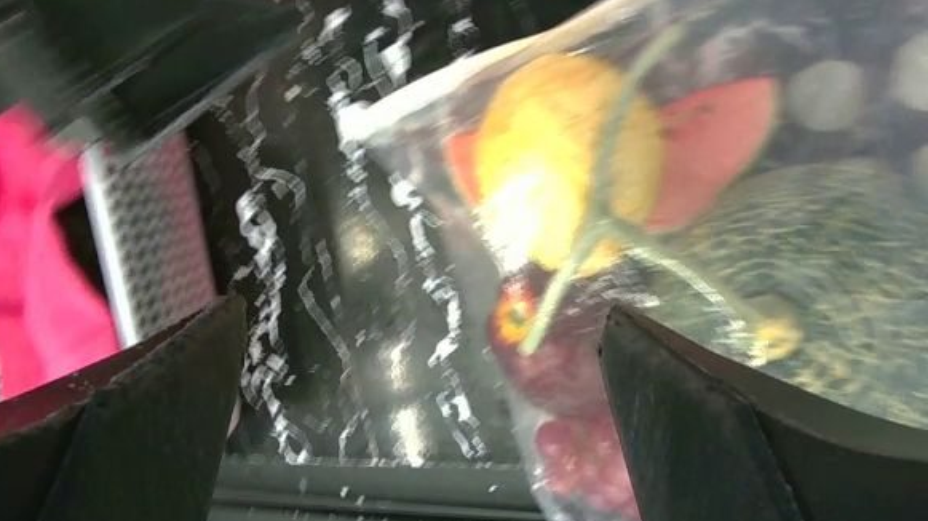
Moving sideways at a steady speed, the red watermelon slice at pixel (721, 125) would exit the picture quickest by heading which way, left or right? -> right
Hit the bag at pixel (698, 154) sideways toward the nearest side edge of the frame. Which way is that, right or left? -> right
Sweeping right in the camera image, does the gripper travel away from or toward the red watermelon slice at pixel (721, 125)? -> toward
Sorting the image centre and the bag at pixel (698, 154) by x descending, which comes first, the object or the centre? -> the object
